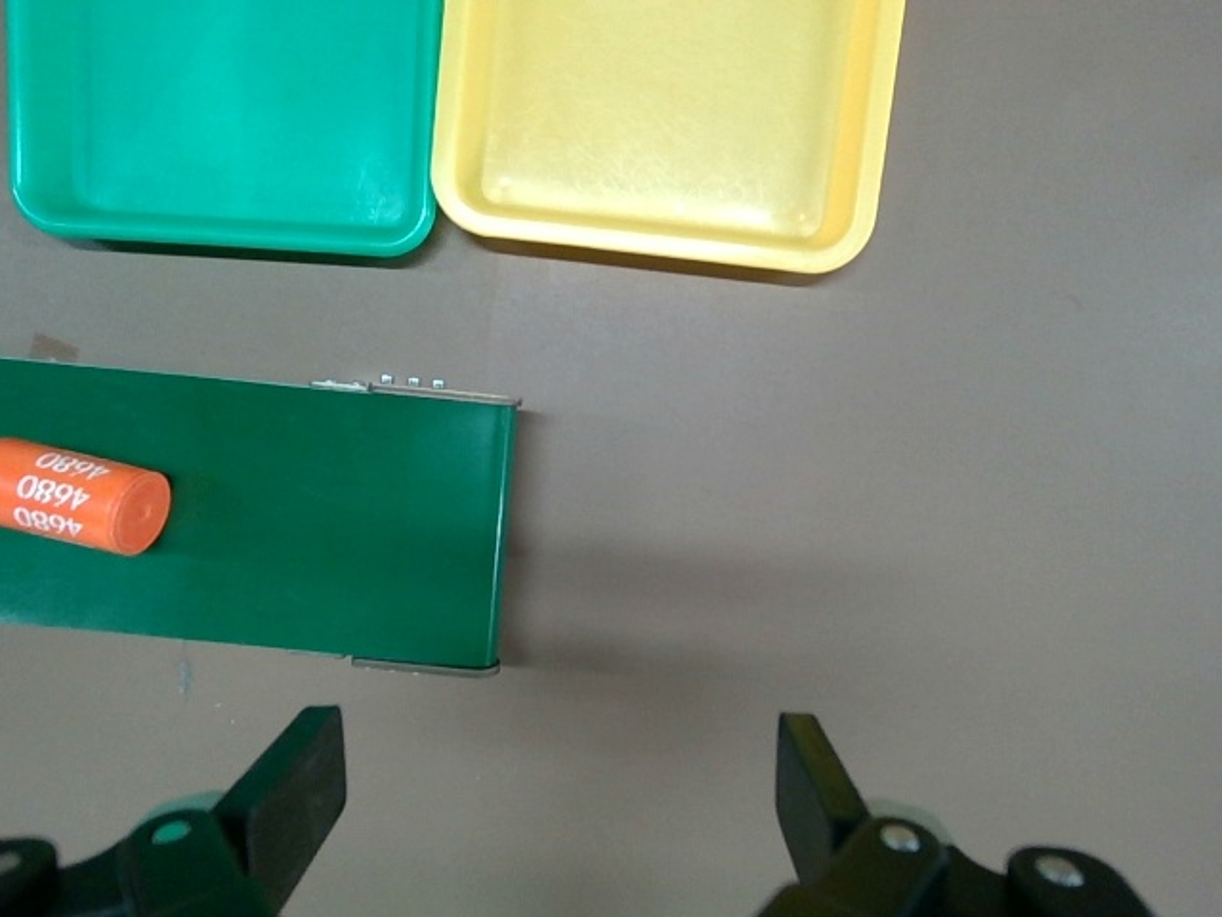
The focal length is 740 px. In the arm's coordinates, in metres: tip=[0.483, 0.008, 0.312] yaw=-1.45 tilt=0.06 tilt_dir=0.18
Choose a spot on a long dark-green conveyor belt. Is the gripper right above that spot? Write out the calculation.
Long dark-green conveyor belt: pixel (289, 518)
Where the gripper would land: (596, 524)
Offset right in the picture ≈ -0.169 m
Offset up in the picture ≈ 0.016 m
Picture right, in the arm's axes = (cos(yaw), sin(yaw)) = (cos(-1.45), sin(-1.45)) = (0.121, -0.993)
Picture up, in the arm's axes = (-sin(yaw), cos(yaw)) = (0.993, 0.121)
Move = offset right × picture right + offset up × picture up = -0.169 × (0.121, -0.993) + 0.016 × (0.993, 0.121) = (-0.005, 0.170) m
Target = tip + move = (0.483, 0.008) + (-0.005, 0.170) = (0.478, 0.178) m
Distance to move = √((-0.005)² + 0.170²) = 0.170 m
Lined up (within 0.02 m)? 0.170 ≥ 0.02, so no
